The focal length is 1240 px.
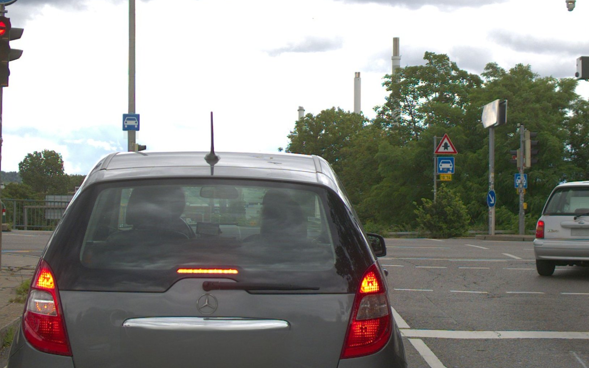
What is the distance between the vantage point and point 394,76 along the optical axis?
251 feet

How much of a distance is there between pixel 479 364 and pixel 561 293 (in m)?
6.50

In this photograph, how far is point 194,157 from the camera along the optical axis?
617 centimetres

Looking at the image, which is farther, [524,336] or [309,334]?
[524,336]

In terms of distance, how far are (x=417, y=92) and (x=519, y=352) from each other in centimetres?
6269

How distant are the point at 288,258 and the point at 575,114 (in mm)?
54965

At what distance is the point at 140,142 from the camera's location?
46100 mm

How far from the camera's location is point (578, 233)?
57.6 feet

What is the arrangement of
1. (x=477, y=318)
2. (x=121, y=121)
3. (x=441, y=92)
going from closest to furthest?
1. (x=477, y=318)
2. (x=121, y=121)
3. (x=441, y=92)

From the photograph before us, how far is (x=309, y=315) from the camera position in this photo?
5.06 m

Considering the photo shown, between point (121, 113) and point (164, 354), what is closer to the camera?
point (164, 354)

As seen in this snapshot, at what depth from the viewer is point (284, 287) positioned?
16.8 feet

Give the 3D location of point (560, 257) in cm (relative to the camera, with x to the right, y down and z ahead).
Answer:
(377, 103, 1765)

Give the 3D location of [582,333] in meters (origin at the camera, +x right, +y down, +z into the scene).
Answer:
(2.71, 1.40, 11.71)

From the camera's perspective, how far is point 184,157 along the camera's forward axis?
622 centimetres

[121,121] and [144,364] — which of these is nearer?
[144,364]

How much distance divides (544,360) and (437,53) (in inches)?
2621

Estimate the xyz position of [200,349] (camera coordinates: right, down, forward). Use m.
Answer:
(-0.38, 0.67, 5.05)

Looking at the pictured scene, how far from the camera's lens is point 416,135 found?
7364 centimetres

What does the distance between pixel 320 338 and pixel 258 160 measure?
1.08 meters

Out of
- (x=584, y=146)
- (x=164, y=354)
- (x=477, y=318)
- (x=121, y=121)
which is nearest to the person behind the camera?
(x=164, y=354)

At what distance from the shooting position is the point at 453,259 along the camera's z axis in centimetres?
2126

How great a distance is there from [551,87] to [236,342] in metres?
56.8
